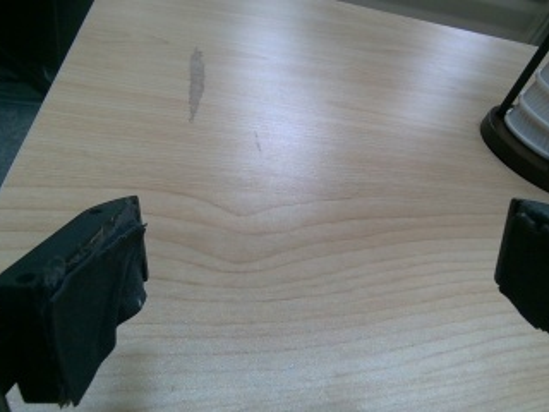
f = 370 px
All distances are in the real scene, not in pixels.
Estimate the distance that separates the point at (72,134) and the point at (422,327). A rough figure will do. Don't use digits.

Eighteen centimetres.

Let me know the depth of the point at (72,157). A rough figure will do. Don't use digits.

Seventeen centimetres.

Between the point at (187,272) and the point at (30,67), which is nearer the lens?

The point at (187,272).

Which has more distance from the camera: the point at (72,134) or the point at (239,40)?

The point at (239,40).

Depth reading at the point at (160,213)? A rough figure will do. Don't use digits.

Fifteen centimetres.

How far into the scene is the point at (422,327), counting from the camera? A rough figure will do. Don't use digits.

Fourteen centimetres.

Give the 3D distance separating the point at (30,67) and the point at (187,272). A rough figure will do. Don't use digits.

One hundred twenty-seven centimetres.

